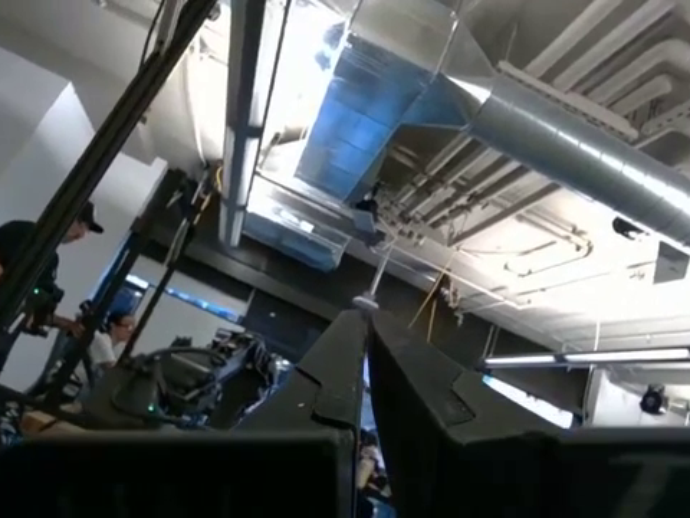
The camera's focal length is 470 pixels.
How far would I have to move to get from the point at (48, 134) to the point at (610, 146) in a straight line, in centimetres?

352.9 centimetres or so.

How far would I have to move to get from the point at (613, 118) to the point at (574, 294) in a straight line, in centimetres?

182.5 centimetres or so.

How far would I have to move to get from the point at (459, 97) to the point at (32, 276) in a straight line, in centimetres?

186.2 centimetres or so.

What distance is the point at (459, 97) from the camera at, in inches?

The camera is 82.0 inches from the point at (459, 97).

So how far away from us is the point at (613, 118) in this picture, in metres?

It's 2.227 metres away.

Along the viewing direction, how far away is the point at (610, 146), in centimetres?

It's 208.3 centimetres away.

